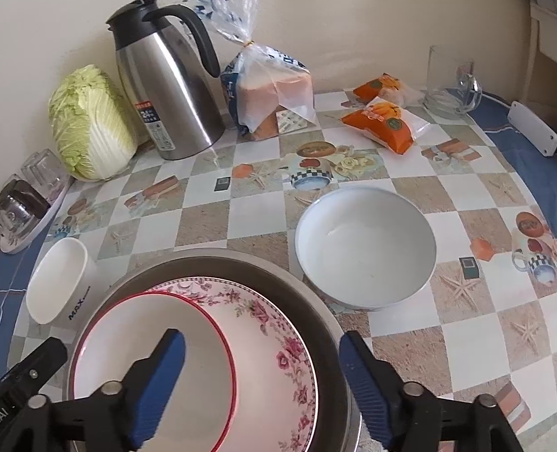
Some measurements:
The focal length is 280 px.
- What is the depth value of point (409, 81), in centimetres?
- Point (409, 81) sits about 47.1 centimetres away.
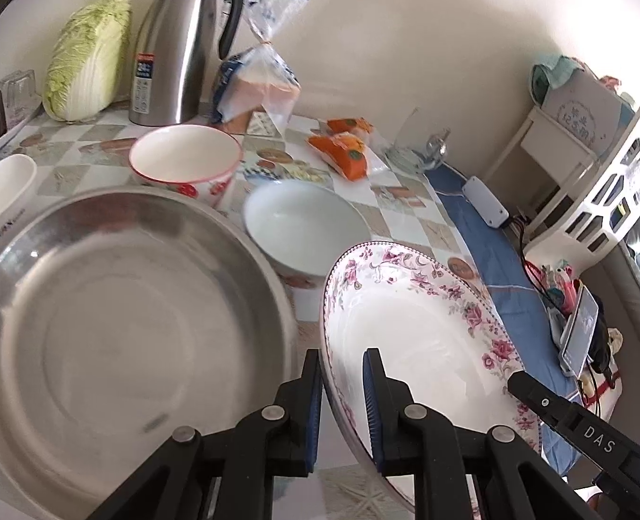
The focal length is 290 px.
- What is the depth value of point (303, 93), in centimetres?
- Point (303, 93) sits about 51.1 centimetres away.
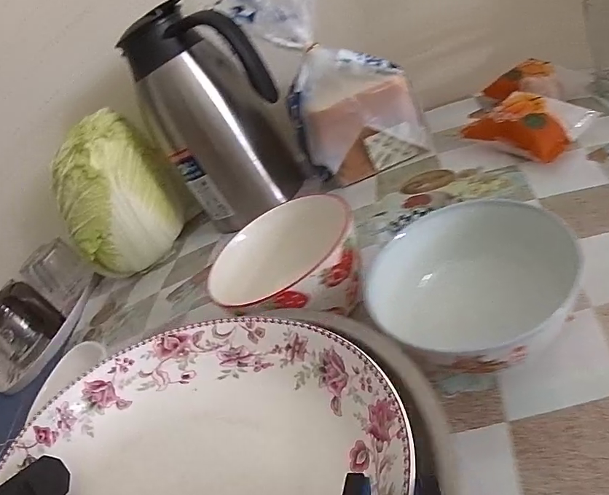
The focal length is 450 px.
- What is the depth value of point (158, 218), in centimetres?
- Point (158, 218) sits about 54.2 centimetres away.
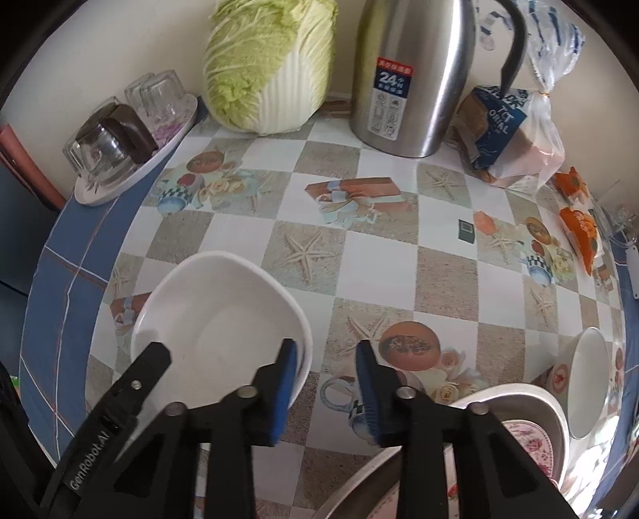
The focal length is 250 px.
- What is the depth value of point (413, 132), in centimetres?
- Point (413, 132) sits about 22.2 centimetres away.
